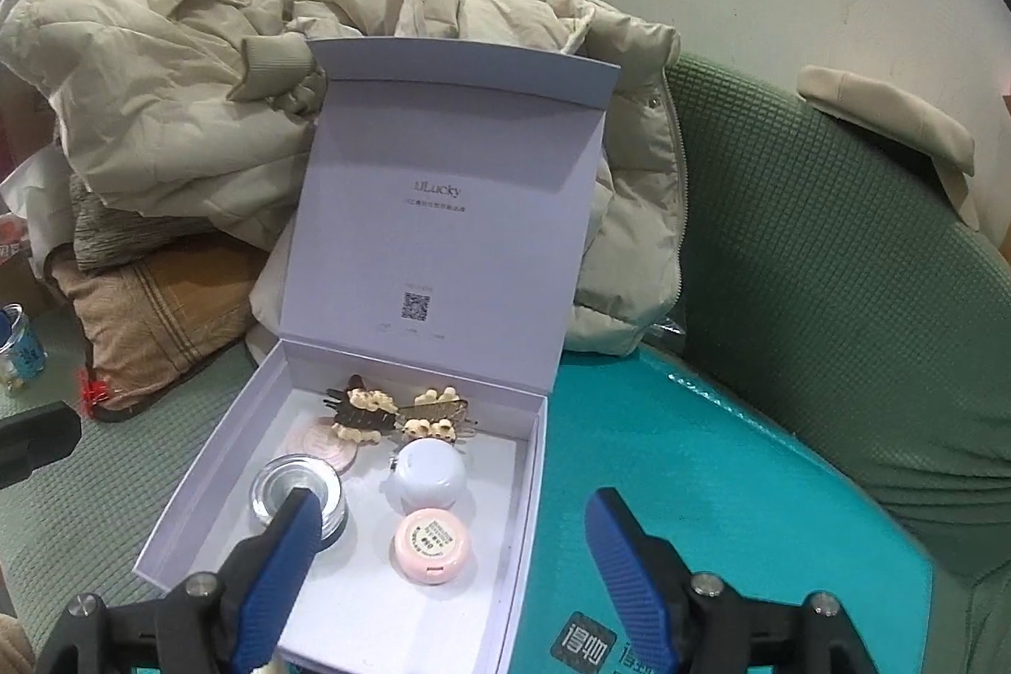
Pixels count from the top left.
Let's figure out how wide the pink compact @ <429, 539> is. In meters, please. Reply in plain English.
=> That'd be about 0.047 m.
Give the depth of the pink compact @ <429, 539> relative to the camera. In meters, please. Reply in plain English.
=> About 0.267 m.
